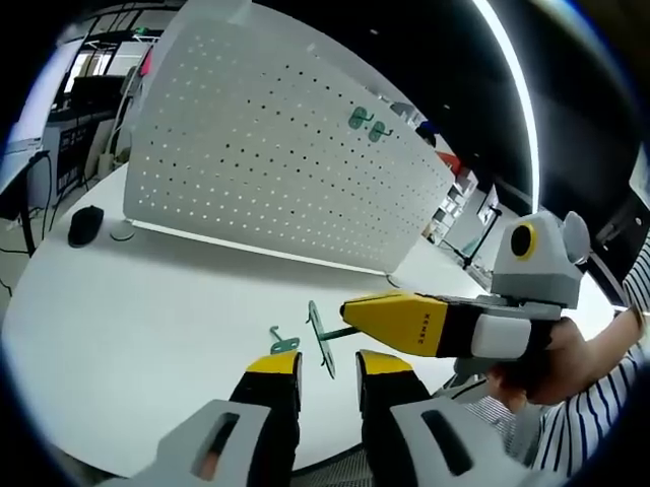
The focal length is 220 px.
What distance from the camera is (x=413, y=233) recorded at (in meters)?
0.586

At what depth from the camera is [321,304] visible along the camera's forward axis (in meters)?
0.379

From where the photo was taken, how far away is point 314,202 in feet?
1.325

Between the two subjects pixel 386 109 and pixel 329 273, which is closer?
pixel 386 109

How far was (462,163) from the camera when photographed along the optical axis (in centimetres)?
377.9

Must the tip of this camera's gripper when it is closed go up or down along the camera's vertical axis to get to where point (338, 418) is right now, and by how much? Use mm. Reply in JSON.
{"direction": "down", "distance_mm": 150}

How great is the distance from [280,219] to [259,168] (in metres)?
0.108

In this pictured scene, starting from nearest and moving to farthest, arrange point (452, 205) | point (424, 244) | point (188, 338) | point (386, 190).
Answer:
point (188, 338)
point (386, 190)
point (424, 244)
point (452, 205)

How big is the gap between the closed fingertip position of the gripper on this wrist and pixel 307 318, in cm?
21.8

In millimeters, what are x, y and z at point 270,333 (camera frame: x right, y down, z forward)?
(-77, 112, 271)

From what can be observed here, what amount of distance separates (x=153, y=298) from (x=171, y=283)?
40mm

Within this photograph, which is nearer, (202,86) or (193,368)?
(193,368)

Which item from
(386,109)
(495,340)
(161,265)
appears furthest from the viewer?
(386,109)

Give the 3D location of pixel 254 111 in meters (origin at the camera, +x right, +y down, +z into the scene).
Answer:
(-0.110, -0.212, 0.263)

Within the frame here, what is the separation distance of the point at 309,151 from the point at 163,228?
299 mm

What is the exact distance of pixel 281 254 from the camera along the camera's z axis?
45.0cm

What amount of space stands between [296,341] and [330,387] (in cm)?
7.7

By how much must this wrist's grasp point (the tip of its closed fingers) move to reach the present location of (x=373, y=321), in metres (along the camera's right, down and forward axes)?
(0.024, -0.018, -0.031)

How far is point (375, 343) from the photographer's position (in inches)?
13.93

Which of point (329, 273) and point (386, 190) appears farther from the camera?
point (329, 273)

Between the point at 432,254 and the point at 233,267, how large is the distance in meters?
1.418

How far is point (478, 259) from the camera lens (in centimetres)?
337.4

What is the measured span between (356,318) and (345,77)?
369 millimetres

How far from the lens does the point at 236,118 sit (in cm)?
25.9

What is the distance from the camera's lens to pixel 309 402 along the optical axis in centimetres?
20.6

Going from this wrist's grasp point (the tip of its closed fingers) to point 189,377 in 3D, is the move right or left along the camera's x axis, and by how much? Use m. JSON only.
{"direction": "left", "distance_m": 0.139}

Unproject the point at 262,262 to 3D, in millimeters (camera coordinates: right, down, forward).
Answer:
(-123, 22, 399)
